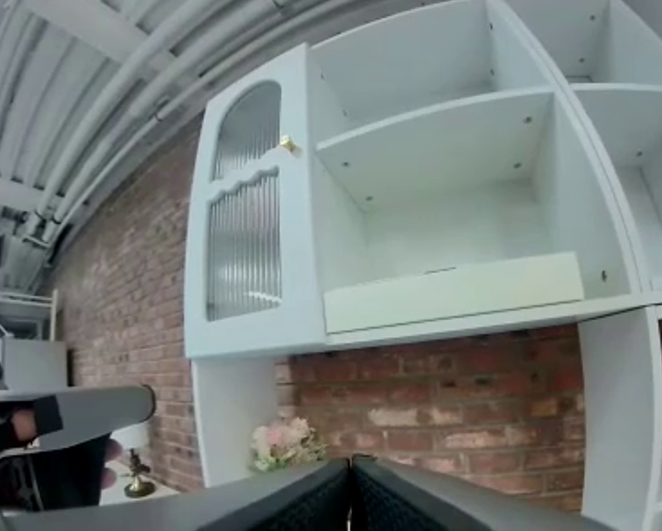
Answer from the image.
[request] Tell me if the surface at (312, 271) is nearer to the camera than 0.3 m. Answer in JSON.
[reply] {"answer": false}
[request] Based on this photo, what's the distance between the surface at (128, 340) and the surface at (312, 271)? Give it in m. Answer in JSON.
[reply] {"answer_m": 1.398}
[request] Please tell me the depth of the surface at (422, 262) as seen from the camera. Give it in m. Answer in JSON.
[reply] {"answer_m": 0.580}
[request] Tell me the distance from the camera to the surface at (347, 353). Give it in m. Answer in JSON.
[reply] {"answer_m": 0.665}
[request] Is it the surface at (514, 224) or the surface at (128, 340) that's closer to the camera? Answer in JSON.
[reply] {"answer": "surface at (514, 224)"}
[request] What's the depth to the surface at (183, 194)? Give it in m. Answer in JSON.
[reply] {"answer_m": 1.242}
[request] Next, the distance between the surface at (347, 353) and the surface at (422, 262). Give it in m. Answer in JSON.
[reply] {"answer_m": 0.294}
